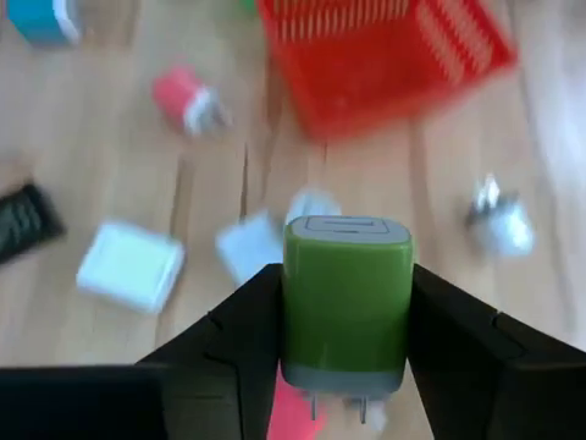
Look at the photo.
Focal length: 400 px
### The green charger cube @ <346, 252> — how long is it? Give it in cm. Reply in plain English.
Tip to tip, the green charger cube @ <346, 252> measures about 4.2 centimetres.

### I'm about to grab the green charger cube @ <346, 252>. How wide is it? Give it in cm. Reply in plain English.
A grasp on the green charger cube @ <346, 252> requires a jaw opening of about 2.8 centimetres.

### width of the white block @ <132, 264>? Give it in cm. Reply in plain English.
The white block @ <132, 264> has a width of 4.9 centimetres.

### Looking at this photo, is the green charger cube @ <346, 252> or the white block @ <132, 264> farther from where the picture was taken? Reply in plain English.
From the camera's viewpoint, the farther of the green charger cube @ <346, 252> and the white block @ <132, 264> is the white block.

